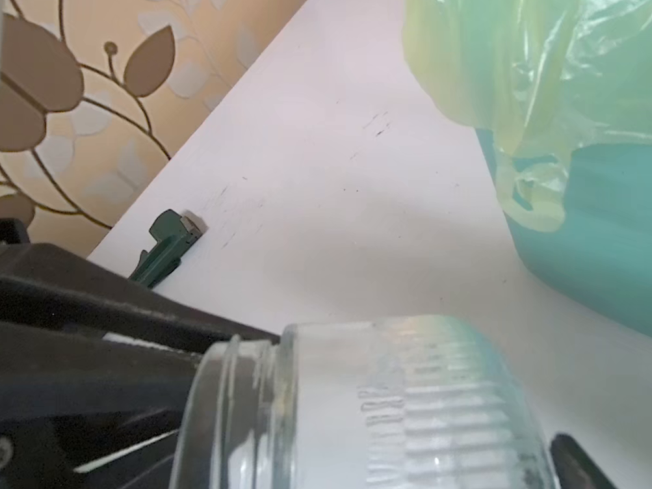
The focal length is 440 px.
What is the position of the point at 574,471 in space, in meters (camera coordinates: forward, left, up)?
(0.076, -0.045, -0.038)

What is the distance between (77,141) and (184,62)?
19.3 cm

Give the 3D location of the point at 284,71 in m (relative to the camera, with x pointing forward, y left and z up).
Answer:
(0.670, 0.059, 0.250)

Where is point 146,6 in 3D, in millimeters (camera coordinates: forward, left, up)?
(652, 256, 326)

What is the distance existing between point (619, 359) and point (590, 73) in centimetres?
23.5

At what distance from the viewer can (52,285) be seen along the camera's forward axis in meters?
0.137

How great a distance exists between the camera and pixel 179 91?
0.724 metres

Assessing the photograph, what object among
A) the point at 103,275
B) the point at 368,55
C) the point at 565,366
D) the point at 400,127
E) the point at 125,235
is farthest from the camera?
the point at 125,235

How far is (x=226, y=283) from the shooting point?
492 mm

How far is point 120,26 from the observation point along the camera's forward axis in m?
0.640

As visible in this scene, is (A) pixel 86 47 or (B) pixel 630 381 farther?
(A) pixel 86 47

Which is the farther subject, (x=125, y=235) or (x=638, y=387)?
(x=125, y=235)

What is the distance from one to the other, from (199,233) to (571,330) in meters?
0.419

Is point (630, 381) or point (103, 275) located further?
point (630, 381)

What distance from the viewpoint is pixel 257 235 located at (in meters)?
0.507

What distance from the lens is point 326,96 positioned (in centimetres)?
58.4

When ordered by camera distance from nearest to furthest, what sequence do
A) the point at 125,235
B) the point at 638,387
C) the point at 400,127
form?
the point at 638,387, the point at 400,127, the point at 125,235

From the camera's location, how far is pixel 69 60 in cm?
61.7

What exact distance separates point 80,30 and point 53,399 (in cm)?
63.4

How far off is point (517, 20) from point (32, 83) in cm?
65.5

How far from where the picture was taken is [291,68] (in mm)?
663

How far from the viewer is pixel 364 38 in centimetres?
61.6
